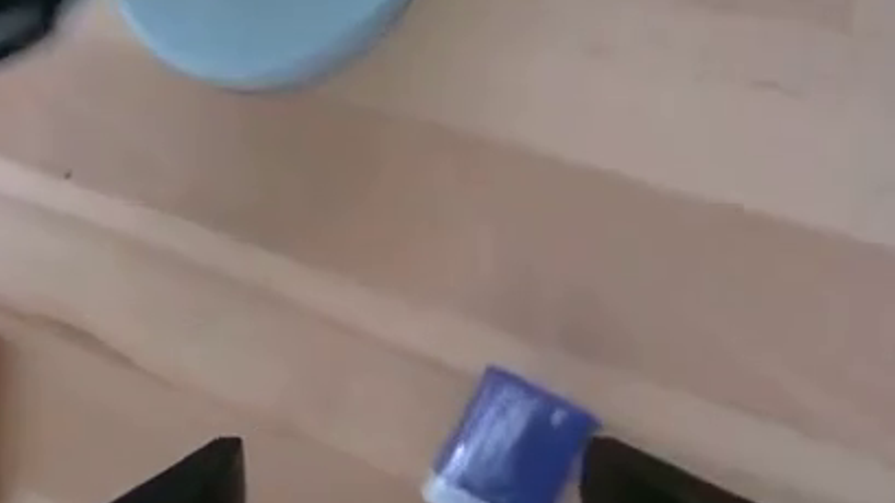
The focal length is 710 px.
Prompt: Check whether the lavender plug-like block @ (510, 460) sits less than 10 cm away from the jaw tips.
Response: Yep

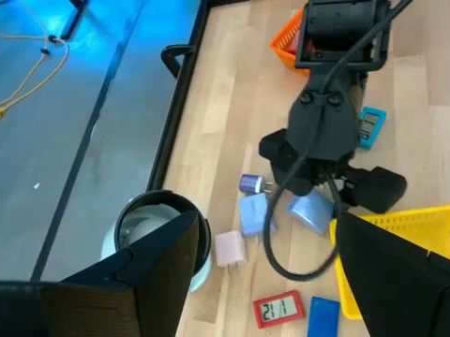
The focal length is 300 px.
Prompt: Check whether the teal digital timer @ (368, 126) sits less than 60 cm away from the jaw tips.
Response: Yep

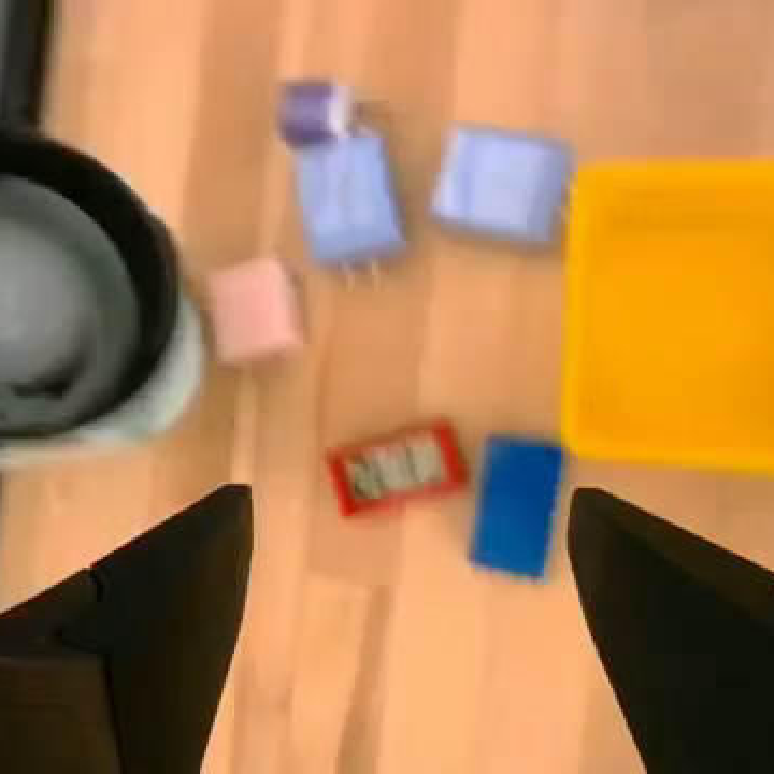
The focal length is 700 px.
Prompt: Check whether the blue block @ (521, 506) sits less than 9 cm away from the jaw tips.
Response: Nope

